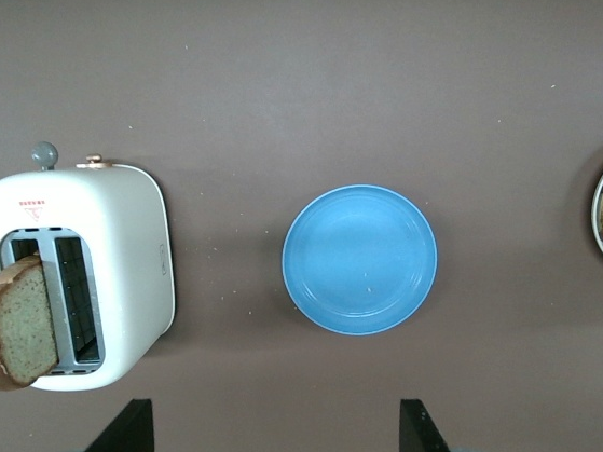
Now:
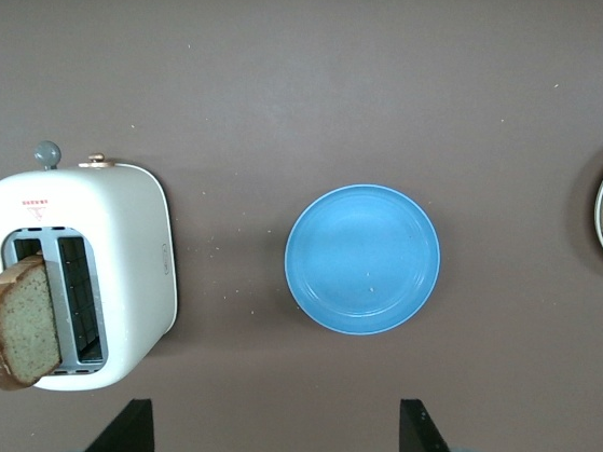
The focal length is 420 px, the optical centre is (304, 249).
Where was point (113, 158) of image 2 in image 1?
[111, 158]
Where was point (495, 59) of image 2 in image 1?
[492, 60]
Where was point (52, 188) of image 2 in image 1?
[49, 188]
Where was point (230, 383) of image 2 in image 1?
[228, 383]
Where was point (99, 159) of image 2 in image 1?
[97, 159]
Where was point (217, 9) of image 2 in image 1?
[214, 10]
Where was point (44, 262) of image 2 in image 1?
[41, 263]
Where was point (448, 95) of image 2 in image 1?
[444, 96]
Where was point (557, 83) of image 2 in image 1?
[553, 84]
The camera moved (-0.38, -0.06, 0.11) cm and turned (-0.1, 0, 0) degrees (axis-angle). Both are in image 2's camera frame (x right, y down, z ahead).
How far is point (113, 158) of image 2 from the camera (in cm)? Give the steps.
Same point in image 1: (111, 158)
Lens distortion: small
Without the rotation = (111, 158) rotated by (0.1, 0, 0) degrees = (111, 157)
Shift in x = 111 - 113 = -2 px, too small to triangulate
Estimated depth ≈ 53.0 cm
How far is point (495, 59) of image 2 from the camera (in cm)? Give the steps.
Same point in image 1: (492, 60)
Lens distortion: small
Without the rotation = (492, 60) rotated by (0.1, 0, 0) degrees = (492, 59)
Shift in x = 492 - 495 = -3 px, too small to triangulate
Estimated depth ≈ 50.6 cm
